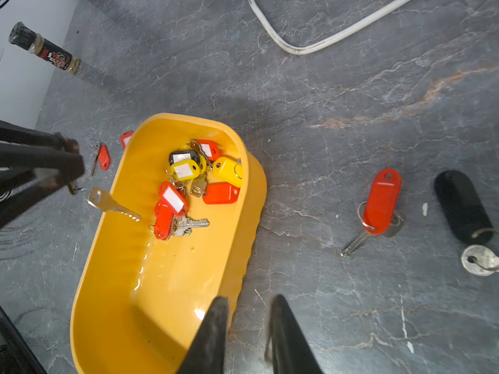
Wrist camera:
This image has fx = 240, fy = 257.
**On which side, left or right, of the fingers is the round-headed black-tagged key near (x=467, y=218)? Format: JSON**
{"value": "right"}

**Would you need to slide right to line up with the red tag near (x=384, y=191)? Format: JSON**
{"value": true}

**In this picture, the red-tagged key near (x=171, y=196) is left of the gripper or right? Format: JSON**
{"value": "left"}

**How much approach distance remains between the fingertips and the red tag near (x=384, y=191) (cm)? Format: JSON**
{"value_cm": 9.3}

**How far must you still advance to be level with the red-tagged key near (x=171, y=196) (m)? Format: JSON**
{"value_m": 0.176}

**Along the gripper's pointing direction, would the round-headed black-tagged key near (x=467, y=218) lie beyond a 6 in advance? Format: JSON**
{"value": false}

